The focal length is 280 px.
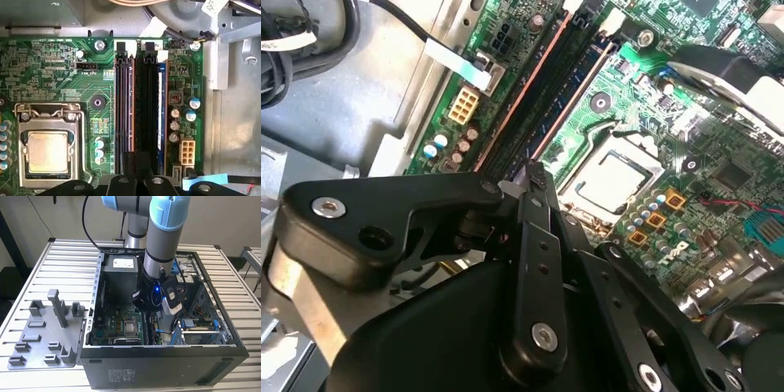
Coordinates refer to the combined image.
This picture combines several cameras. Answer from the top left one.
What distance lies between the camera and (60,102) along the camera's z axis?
20.8cm

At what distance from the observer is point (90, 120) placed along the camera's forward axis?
212mm

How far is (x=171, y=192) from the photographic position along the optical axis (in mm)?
111

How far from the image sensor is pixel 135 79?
202 mm

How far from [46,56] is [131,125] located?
0.082 metres

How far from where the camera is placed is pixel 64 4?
0.139m

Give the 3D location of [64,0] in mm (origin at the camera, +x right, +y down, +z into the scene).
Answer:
(-33, -48, 133)

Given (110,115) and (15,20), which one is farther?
(110,115)

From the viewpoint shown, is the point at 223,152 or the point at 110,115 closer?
the point at 110,115

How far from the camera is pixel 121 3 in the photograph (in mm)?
200

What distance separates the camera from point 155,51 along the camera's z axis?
198 millimetres

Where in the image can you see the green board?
[100, 101]

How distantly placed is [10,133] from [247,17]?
0.203m

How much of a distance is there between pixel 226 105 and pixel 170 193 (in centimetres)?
14.4

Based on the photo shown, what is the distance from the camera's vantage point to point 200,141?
221 millimetres

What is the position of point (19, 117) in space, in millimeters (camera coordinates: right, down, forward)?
(-84, 15, 206)

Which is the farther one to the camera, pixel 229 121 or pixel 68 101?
pixel 229 121

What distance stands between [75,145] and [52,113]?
30 millimetres
